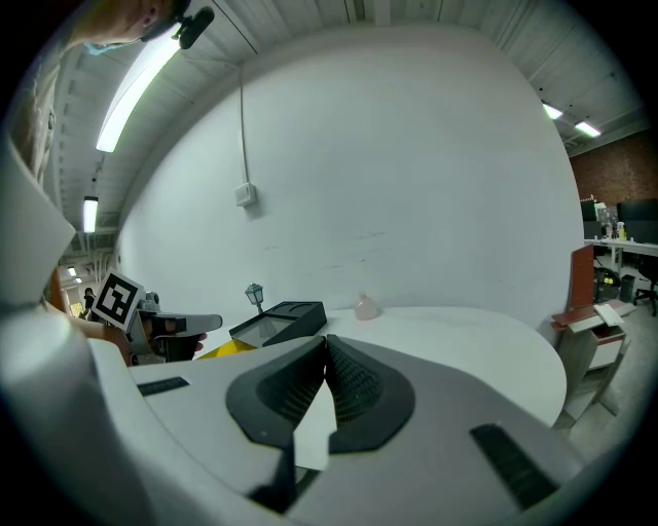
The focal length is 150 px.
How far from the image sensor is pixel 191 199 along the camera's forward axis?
748 mm

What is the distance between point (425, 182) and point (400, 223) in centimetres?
18.9

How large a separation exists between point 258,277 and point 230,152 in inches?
27.49

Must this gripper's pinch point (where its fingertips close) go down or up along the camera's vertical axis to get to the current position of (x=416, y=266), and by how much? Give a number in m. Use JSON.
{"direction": "up", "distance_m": 0.034}

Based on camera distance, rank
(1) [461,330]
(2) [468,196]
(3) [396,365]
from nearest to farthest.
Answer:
(3) [396,365] → (1) [461,330] → (2) [468,196]

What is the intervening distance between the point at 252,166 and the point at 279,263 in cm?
48.8

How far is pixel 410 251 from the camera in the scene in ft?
1.76

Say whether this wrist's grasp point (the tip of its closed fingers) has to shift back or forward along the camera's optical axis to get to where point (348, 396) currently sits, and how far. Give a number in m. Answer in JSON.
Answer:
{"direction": "back", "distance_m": 0.034}

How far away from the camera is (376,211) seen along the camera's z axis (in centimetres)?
54.5

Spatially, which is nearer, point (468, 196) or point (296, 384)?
point (296, 384)

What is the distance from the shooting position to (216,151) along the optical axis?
2.198 feet

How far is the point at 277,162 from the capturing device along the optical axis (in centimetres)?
60.1

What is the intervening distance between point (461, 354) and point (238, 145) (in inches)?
46.12

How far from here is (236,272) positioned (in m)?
0.72

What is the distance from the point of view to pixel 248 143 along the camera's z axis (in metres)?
0.62

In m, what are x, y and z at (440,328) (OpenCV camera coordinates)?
(0.275, 0.169, 0.328)

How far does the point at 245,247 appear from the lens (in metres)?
0.69

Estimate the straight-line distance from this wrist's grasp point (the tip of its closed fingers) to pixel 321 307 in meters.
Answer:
0.42

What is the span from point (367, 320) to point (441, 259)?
35.9 centimetres

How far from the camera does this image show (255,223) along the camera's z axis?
2.164ft

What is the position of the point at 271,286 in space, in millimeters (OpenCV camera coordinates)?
(-273, 112, 679)

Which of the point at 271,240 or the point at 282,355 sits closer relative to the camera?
the point at 282,355

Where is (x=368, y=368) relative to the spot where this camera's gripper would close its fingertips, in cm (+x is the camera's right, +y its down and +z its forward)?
(2.4, -0.3, -4.3)

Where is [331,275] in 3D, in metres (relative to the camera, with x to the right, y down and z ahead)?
(0.000, 0.057, 0.613)

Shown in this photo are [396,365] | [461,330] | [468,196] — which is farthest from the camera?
[468,196]

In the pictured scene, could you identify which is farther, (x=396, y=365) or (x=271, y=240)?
(x=271, y=240)

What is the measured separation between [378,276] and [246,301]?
0.65 m
